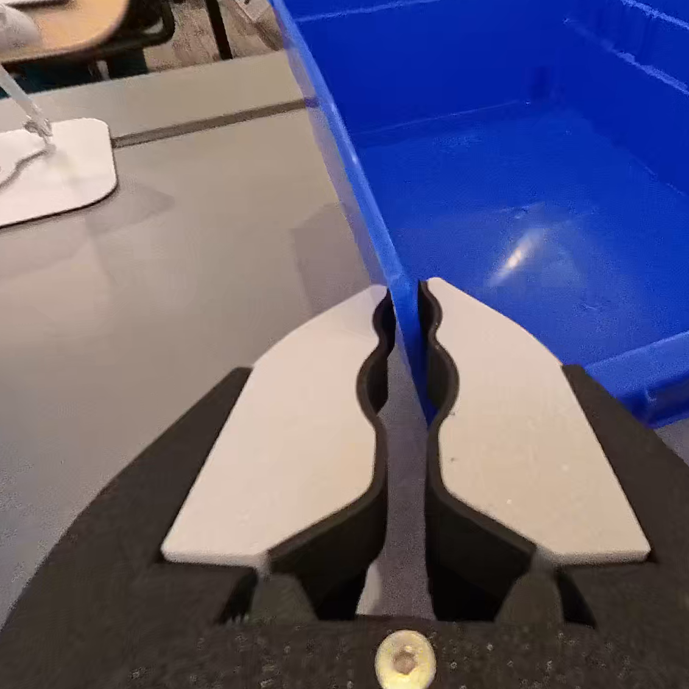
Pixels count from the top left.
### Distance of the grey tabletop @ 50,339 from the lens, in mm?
307 mm

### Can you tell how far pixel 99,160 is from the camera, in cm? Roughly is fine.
44 cm

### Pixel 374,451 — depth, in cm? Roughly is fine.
8 cm

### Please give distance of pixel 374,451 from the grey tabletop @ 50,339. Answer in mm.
285 mm

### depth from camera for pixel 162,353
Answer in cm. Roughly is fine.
29 cm

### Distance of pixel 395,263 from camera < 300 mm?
yep

